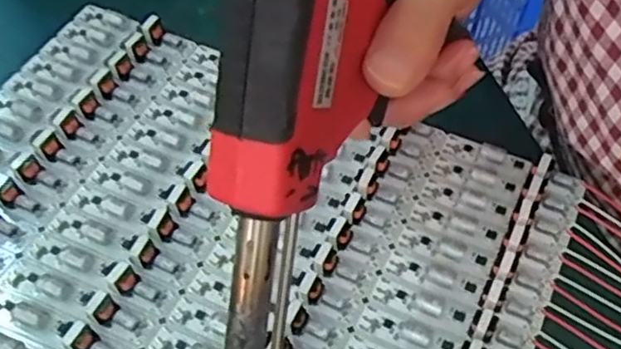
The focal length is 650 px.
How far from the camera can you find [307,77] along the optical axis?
7.34 inches

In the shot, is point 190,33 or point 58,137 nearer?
point 58,137

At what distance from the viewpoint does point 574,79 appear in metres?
0.264

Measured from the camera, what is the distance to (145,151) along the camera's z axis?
33.2 cm

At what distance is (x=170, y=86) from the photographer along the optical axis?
36.5cm

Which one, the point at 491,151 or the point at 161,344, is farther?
the point at 491,151

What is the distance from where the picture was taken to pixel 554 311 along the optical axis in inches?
11.00

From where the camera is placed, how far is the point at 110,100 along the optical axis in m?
0.359

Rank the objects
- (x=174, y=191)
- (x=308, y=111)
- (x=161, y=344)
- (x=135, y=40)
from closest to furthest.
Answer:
1. (x=308, y=111)
2. (x=161, y=344)
3. (x=174, y=191)
4. (x=135, y=40)

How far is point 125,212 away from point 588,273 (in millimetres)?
218

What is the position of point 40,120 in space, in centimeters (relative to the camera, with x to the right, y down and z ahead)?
(-13.7, -2.7, 35.3)

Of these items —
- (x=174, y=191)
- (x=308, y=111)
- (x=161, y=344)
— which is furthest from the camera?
(x=174, y=191)

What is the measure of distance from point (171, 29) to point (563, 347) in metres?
0.273

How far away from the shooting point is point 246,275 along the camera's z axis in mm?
204

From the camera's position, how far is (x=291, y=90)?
18.4 cm

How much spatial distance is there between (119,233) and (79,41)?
5.17 inches

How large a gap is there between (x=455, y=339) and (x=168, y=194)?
14.6 cm

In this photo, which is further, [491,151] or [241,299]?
[491,151]

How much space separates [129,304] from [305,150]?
0.138m

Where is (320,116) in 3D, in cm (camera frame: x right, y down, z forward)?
(0.3, -1.7, 19.6)

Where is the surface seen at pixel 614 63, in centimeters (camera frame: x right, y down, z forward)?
(11.2, -4.1, 23.1)

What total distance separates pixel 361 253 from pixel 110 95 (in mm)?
163

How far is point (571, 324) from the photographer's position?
0.906 ft
